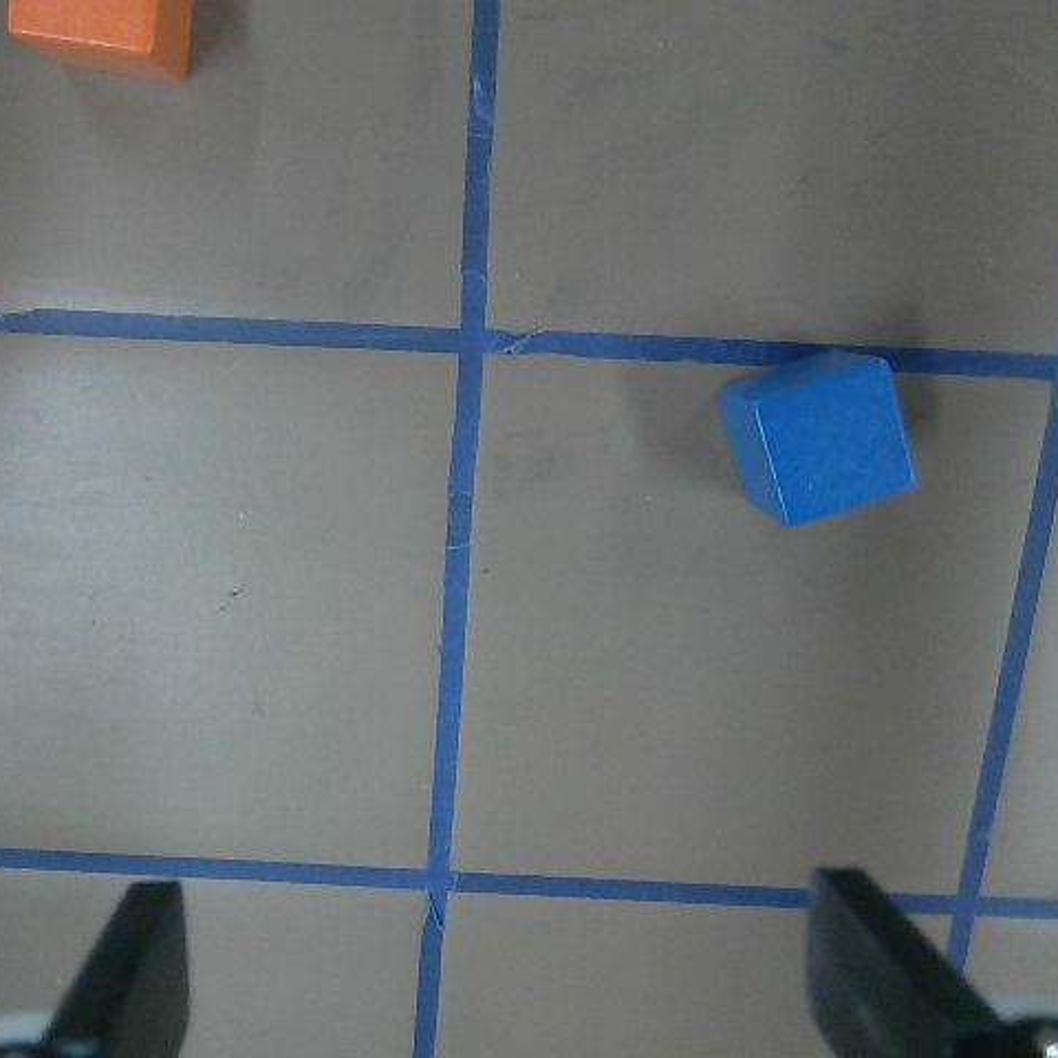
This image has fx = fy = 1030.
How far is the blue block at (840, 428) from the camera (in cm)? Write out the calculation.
Actual span ≈ 5.9 cm
Endpoints: (737, 460), (899, 411)
Span in the image = sqrt((899 - 737)^2 + (460 - 411)^2) = 169 px
Distance from the camera = focal length * actual span / span in the image = 1030 * 5.9 / 169 = 36.0 cm
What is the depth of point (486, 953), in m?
0.47
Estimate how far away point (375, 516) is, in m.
0.42
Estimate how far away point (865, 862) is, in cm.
45.3
